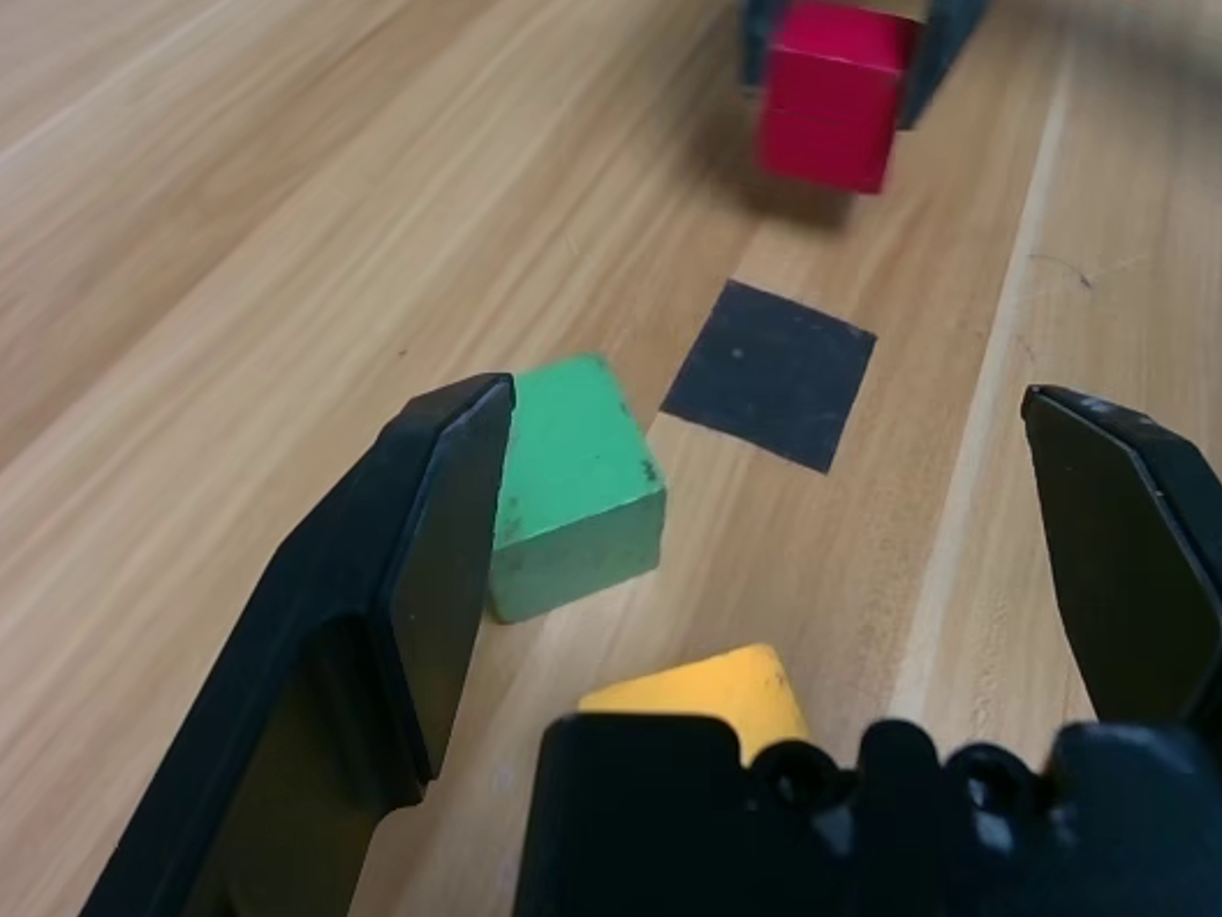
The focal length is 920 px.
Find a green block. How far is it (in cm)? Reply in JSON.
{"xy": [579, 517], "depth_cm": 18.7}
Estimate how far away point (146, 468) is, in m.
0.23
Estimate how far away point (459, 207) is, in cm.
29.4
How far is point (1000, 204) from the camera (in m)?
0.32
